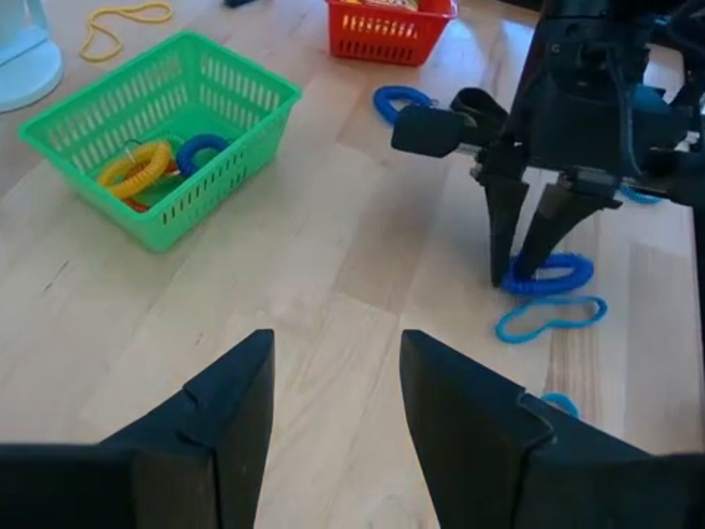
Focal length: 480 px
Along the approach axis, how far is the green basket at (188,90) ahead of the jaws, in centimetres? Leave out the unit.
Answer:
30.8
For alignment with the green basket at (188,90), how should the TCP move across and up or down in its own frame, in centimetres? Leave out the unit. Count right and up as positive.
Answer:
[-9.4, 6.0]
